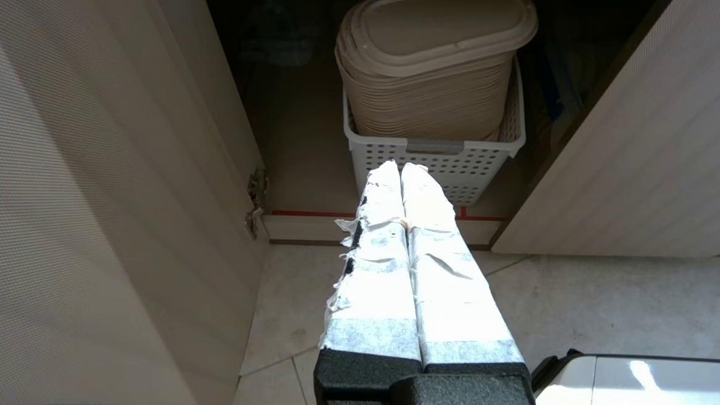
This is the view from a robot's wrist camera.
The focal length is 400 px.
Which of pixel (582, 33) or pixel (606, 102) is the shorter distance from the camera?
pixel (606, 102)
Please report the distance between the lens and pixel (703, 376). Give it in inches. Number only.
16.6
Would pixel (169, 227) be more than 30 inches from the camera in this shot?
nope
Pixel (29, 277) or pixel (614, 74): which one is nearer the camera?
pixel (29, 277)
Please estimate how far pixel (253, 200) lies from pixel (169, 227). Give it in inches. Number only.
9.5
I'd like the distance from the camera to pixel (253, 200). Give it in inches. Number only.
24.0
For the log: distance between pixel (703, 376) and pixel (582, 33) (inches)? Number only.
19.1
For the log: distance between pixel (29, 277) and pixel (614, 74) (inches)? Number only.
18.2
